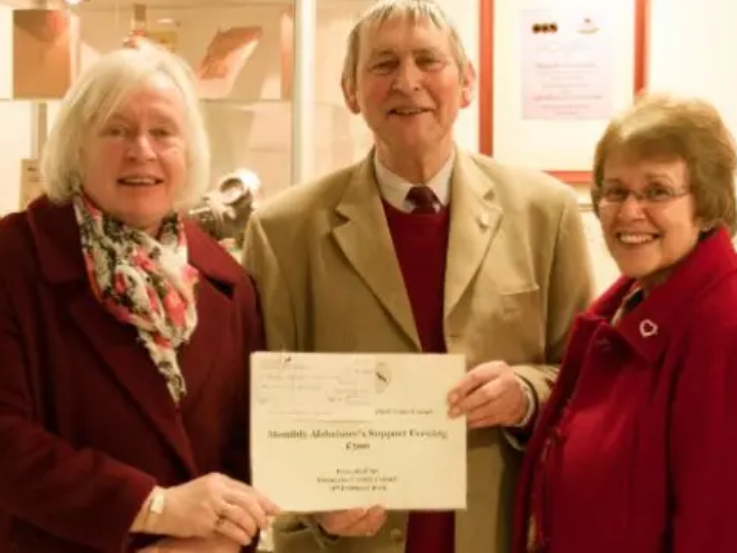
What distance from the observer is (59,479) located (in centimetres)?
145

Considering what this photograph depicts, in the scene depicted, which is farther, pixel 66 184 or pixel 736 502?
pixel 66 184

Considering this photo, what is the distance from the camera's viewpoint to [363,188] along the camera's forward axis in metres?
1.83

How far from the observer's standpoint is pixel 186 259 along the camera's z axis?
169 centimetres

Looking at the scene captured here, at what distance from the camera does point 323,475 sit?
159 cm

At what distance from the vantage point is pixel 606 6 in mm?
2896

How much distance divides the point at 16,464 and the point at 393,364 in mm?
560

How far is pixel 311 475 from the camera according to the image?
1583 millimetres

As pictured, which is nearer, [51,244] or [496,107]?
[51,244]

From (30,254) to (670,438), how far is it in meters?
0.95

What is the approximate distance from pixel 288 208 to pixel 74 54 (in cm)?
121

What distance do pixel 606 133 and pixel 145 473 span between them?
0.85m

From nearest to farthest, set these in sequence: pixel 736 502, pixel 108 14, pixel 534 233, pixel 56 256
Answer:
pixel 736 502
pixel 56 256
pixel 534 233
pixel 108 14

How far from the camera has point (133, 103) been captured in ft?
5.14

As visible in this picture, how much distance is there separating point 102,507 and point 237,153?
161cm

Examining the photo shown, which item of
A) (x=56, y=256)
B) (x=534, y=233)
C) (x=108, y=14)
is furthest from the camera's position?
(x=108, y=14)

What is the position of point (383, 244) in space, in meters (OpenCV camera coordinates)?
(0.03, -0.06, 1.77)

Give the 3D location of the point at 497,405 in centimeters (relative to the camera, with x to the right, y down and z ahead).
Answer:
(21, 21, 165)

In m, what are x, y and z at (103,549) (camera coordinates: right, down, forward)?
(-0.38, 0.39, 1.48)

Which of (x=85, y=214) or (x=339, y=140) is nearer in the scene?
(x=85, y=214)

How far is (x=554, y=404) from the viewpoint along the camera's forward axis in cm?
165

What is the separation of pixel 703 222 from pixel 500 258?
40 centimetres

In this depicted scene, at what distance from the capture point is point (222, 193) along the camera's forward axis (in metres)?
2.73
